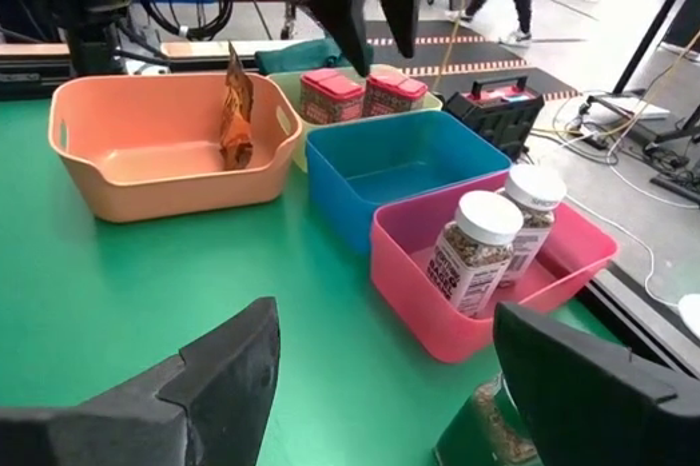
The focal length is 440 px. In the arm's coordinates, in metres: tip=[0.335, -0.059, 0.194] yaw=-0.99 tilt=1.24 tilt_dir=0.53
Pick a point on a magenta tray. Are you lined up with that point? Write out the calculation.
Magenta tray: pixel (492, 289)
Where the gripper would land if it went straight down: below the picture
Error right in the picture ≈ 0.119 m
Error up in the picture ≈ 0.163 m
Picture right, in the arm's axes = (cos(yaw), sin(yaw)) = (cos(-0.99), sin(-0.99)) = (0.549, -0.836)
Picture up, in the arm's axes = (-sin(yaw), cos(yaw)) = (0.836, 0.549)
Move = error right × picture right + error up × picture up = 0.119 × (0.549, -0.836) + 0.163 × (0.836, 0.549) = (0.202, -0.010) m
Goal = tip + move = (0.335, -0.059) + (0.202, -0.010) = (0.537, -0.069) m
Length of the move = √(0.202² + (-0.010)²) = 0.202 m
Lined up (within 0.02 m)? 0.202 ≥ 0.02, so no
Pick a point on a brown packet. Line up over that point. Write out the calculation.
Brown packet: pixel (238, 120)
Where the gripper would land if it went straight down: below the picture
Error right in the picture ≈ -0.105 m
Error up in the picture ≈ 0.313 m
Picture right, in the arm's axes = (cos(yaw), sin(yaw)) = (cos(-0.99), sin(-0.99)) = (0.549, -0.836)
Picture up, in the arm's axes = (-sin(yaw), cos(yaw)) = (0.836, 0.549)
Move = error right × picture right + error up × picture up = -0.105 × (0.549, -0.836) + 0.313 × (0.836, 0.549) = (0.204, 0.260) m
Goal = tip + move = (0.335, -0.059) + (0.204, 0.260) = (0.539, 0.201) m
Length of the move = √(0.204² + 0.260²) = 0.330 m
Lined up already (within 0.02 m)? 0.330 ≥ 0.02, so no
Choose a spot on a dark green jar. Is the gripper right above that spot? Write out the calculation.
Dark green jar: pixel (492, 421)
Where the gripper would land if it went straight down: below the picture
Error right in the picture ≈ 0.076 m
Error up in the picture ≈ 0.037 m
Picture right, in the arm's axes = (cos(yaw), sin(yaw)) = (cos(-0.99), sin(-0.99)) = (0.549, -0.836)
Picture up, in the arm's axes = (-sin(yaw), cos(yaw)) = (0.836, 0.549)
Move = error right × picture right + error up × picture up = 0.076 × (0.549, -0.836) + 0.037 × (0.836, 0.549) = (0.073, -0.043) m
Goal = tip + move = (0.335, -0.059) + (0.073, -0.043) = (0.408, -0.102) m
Length of the move = √(0.073² + (-0.043)²) = 0.085 m
Lined up (within 0.02 m)? 0.085 ≥ 0.02, so no
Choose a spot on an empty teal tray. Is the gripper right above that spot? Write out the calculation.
Empty teal tray: pixel (405, 168)
Where the gripper would land if it went straight down: below the picture
Error right in the picture ≈ 0.077 m
Error up in the picture ≈ 0.386 m
Picture right, in the arm's axes = (cos(yaw), sin(yaw)) = (cos(-0.99), sin(-0.99)) = (0.549, -0.836)
Picture up, in the arm's axes = (-sin(yaw), cos(yaw)) = (0.836, 0.549)
Move = error right × picture right + error up × picture up = 0.077 × (0.549, -0.836) + 0.386 × (0.836, 0.549) = (0.365, 0.148) m
Goal = tip + move = (0.335, -0.059) + (0.365, 0.148) = (0.700, 0.089) m
Length of the move = √(0.365² + 0.148²) = 0.394 m
Lined up (within 0.02 m)? 0.394 ≥ 0.02, so no
